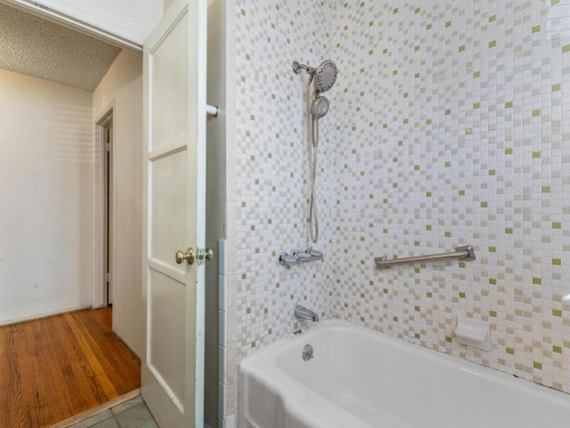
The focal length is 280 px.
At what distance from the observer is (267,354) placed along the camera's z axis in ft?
4.32

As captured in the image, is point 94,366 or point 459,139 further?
point 94,366

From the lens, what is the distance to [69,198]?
3.02 m

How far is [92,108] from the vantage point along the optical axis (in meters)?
3.16

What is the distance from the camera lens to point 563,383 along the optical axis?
3.48 ft

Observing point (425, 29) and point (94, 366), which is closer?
point (425, 29)

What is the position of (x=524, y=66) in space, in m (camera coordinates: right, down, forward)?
(0.92, -0.57, 1.13)

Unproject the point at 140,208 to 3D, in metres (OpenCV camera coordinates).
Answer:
(-1.09, -0.04, 2.10)

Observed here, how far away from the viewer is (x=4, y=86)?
2676mm

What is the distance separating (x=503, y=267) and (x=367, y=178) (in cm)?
72

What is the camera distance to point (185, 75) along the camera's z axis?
1.19 m

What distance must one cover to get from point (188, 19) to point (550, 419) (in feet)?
6.57

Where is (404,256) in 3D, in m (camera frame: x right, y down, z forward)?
(0.59, 0.21, 1.44)

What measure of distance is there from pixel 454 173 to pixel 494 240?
0.32 m

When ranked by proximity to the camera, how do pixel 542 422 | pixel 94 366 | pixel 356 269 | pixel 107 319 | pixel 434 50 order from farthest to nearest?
1. pixel 107 319
2. pixel 94 366
3. pixel 356 269
4. pixel 434 50
5. pixel 542 422

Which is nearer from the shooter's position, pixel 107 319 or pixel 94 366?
pixel 94 366

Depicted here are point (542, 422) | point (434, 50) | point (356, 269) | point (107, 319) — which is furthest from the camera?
point (107, 319)

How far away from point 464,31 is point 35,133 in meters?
3.68

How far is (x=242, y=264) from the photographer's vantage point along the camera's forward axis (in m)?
1.29

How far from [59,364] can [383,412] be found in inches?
86.4

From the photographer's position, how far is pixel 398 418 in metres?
1.34

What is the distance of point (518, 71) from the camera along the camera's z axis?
44.9 inches

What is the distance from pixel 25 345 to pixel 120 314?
76cm
